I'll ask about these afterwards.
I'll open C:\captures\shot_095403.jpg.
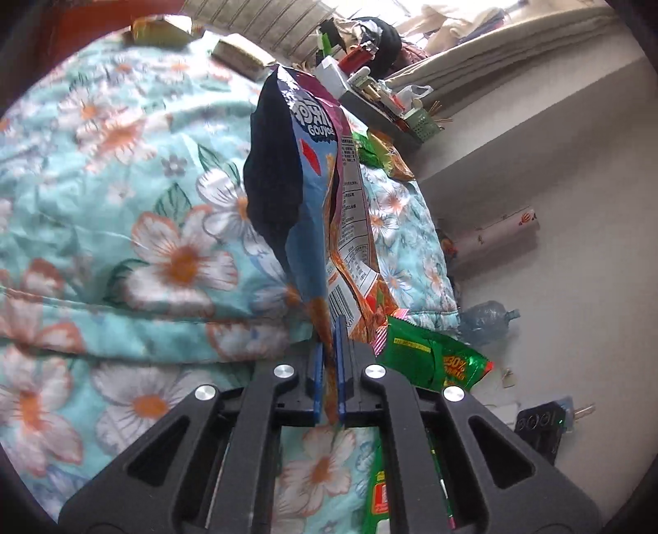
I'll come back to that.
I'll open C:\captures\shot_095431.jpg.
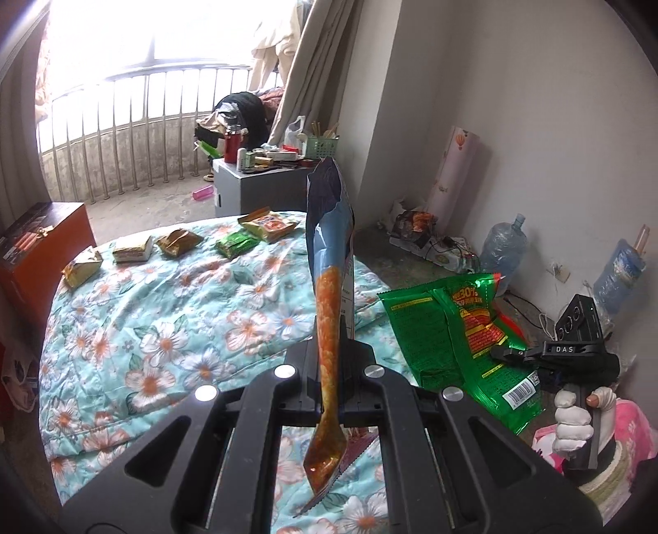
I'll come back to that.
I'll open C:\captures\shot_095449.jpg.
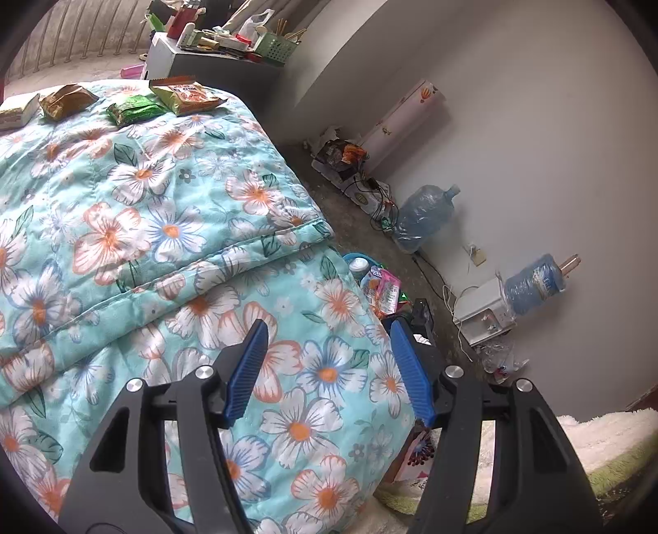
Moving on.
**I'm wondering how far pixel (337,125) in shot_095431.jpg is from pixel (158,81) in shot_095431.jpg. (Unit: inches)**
60.2 inches

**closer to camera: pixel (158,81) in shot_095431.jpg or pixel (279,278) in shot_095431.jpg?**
pixel (279,278) in shot_095431.jpg

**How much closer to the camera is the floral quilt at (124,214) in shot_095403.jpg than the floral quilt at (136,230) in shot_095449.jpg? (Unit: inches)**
2.2 inches

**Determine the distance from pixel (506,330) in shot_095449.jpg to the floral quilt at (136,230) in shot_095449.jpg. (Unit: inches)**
68.4 inches

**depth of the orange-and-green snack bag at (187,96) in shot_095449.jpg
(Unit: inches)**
9.8 inches

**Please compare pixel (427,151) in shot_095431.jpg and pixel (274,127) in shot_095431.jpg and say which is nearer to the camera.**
pixel (274,127) in shot_095431.jpg

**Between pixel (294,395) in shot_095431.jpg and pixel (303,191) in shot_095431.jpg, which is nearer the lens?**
pixel (294,395) in shot_095431.jpg

